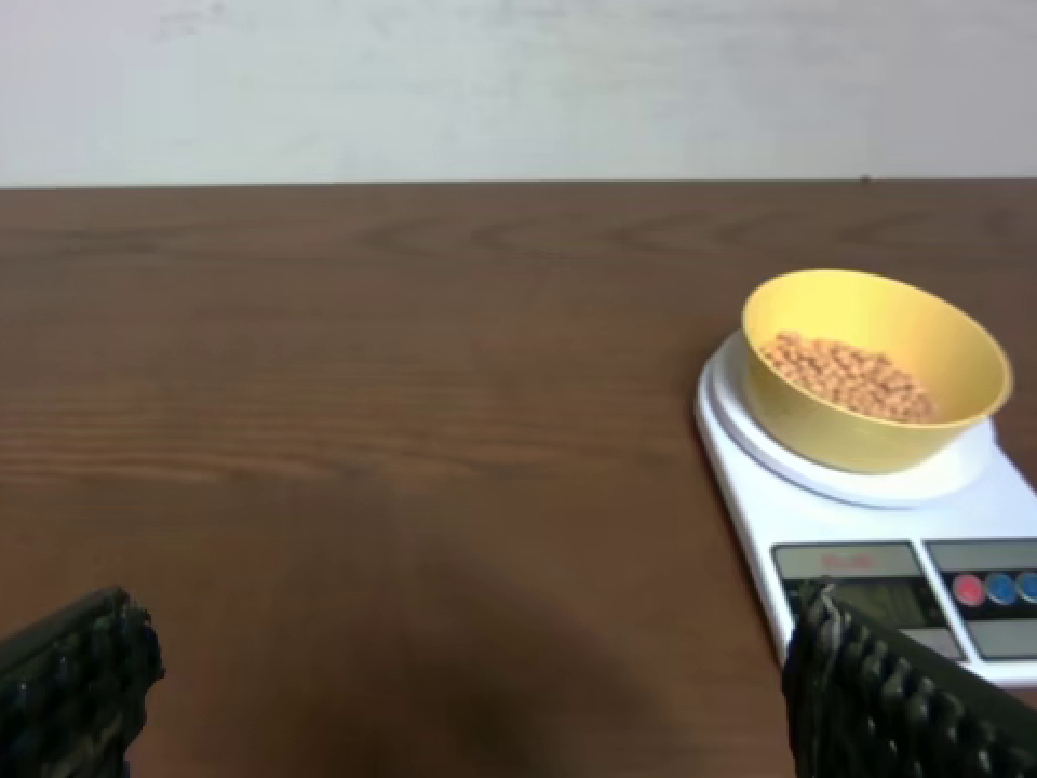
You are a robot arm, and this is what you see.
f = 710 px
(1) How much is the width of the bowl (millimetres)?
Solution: about 117 mm
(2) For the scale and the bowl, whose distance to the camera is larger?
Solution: the bowl
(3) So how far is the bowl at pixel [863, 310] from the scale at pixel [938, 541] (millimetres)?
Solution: about 127 mm
